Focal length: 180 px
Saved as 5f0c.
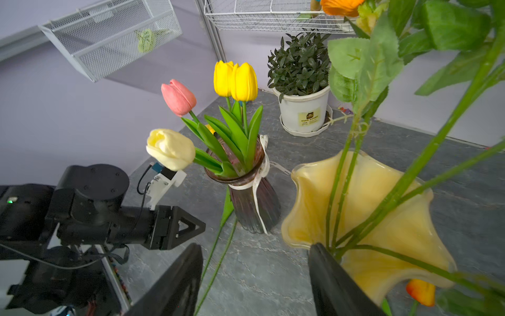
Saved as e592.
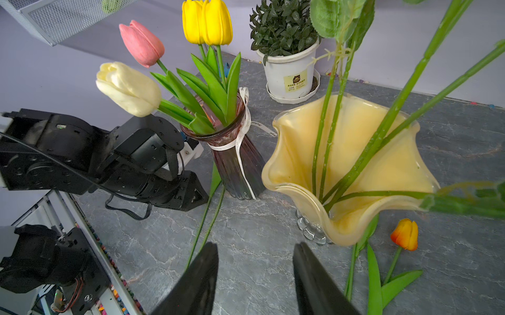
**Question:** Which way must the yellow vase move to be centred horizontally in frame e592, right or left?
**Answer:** Left.

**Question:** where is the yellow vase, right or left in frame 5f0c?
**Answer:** Right.

